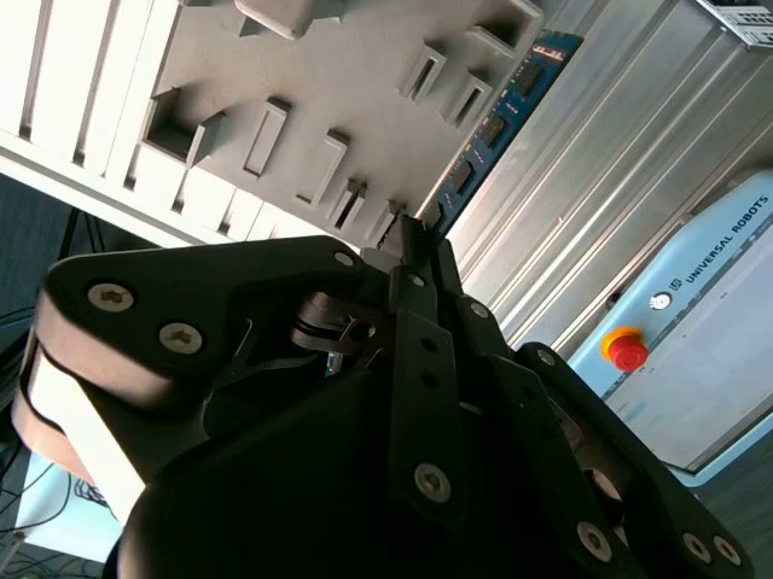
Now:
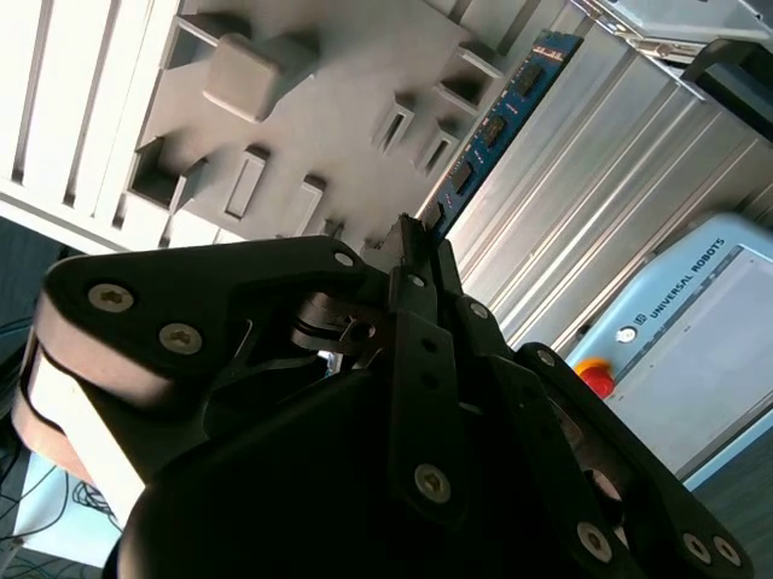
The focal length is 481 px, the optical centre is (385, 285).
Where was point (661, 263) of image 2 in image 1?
[698, 224]
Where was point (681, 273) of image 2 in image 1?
[721, 234]
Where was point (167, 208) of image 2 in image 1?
[183, 161]
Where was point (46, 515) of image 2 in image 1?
[48, 508]
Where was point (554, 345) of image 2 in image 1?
[582, 316]
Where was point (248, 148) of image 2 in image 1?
[269, 99]
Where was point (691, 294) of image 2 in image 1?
[730, 258]
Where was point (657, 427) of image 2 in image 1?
[687, 402]
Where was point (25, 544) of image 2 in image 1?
[27, 539]
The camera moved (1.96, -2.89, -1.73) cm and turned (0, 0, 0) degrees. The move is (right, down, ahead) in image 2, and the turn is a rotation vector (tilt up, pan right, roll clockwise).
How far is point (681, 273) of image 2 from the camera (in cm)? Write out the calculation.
Same point in image 1: (721, 234)
Lens distortion: small
Without the rotation = (721, 234) rotated by (0, 0, 0) degrees = (721, 234)
Disparity in x = 721 - 681 = 40 px
Pixels from centre = 721 - 385 = 336 px
Depth = (focal length × move right - pixels from centre × move ahead) / disparity = (481 × 1.96 - 336 × (-1.73)) / 40 = (942.76 - (-581.28)) / 40 = 1524.04 / 40 = 38.1 cm
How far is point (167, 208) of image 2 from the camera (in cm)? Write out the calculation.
Same point in image 1: (183, 161)
Lens distortion: small
Without the rotation = (183, 161) rotated by (0, 0, 0) degrees = (183, 161)
Disparity in y = 161 - 208 = -47 px
Pixels from centre = 161 - 285 = -124 px
Depth = (focal length × move down - pixels from centre × move ahead) / disparity = (481 × (-2.89) - (-124) × (-1.73)) / (-47) = (-1390.09 - 214.52) / (-47) = -1604.61 / (-47) = 34.1 cm
